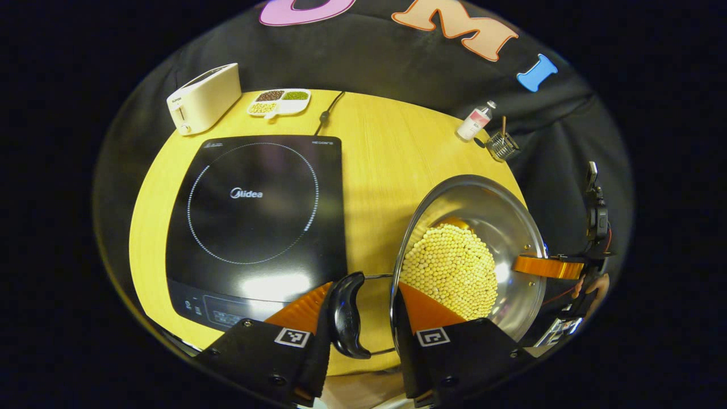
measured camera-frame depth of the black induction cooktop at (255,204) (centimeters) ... 20.9
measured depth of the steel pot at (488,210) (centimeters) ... 20.7
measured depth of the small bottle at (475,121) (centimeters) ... 39.1
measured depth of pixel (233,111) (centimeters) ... 31.1
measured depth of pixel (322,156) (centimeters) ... 27.2
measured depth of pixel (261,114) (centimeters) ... 31.4
